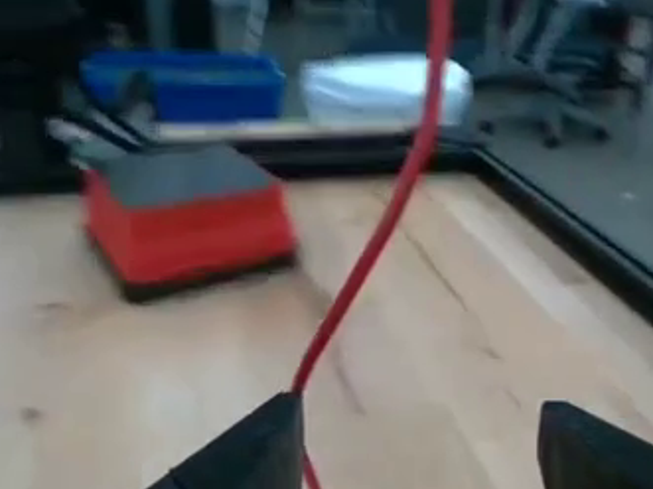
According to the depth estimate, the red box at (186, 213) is 0.356 m from the camera.
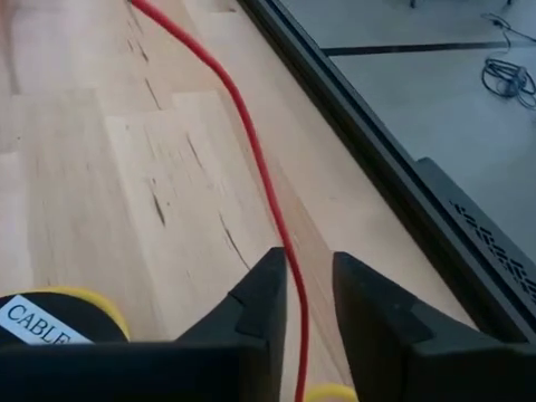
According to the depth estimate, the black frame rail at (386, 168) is 0.212 m from the camera.
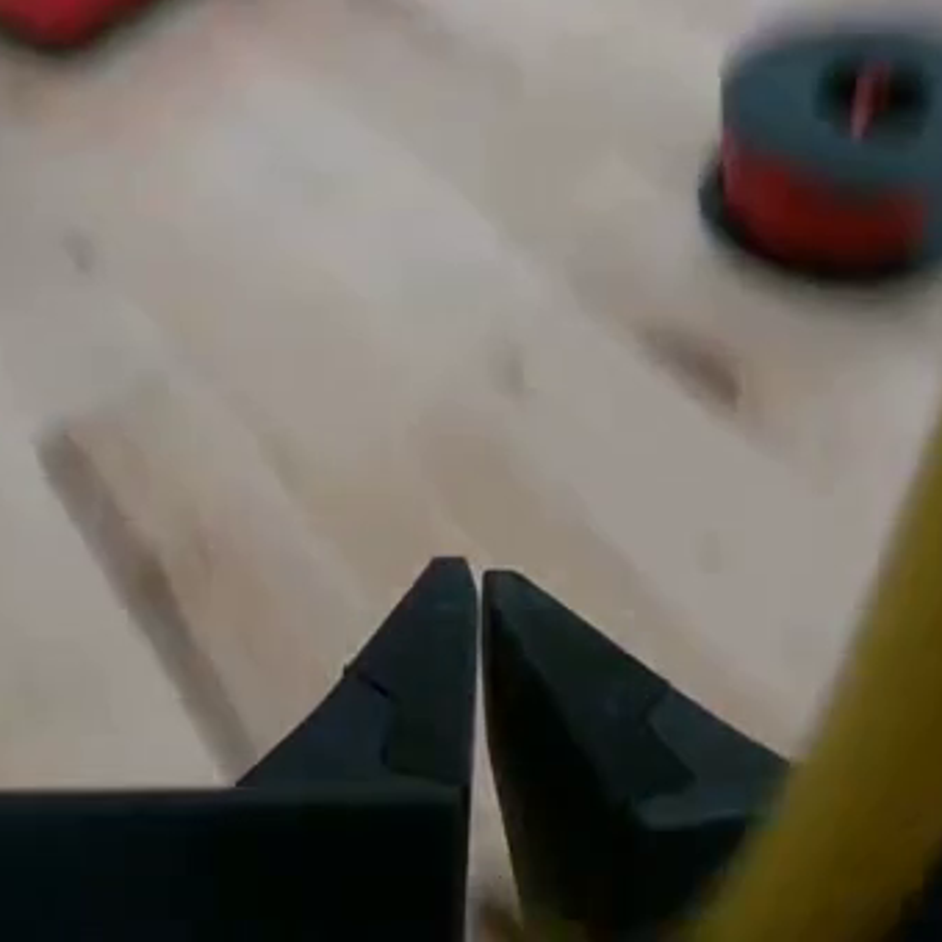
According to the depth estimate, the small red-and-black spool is 0.195 m from the camera.
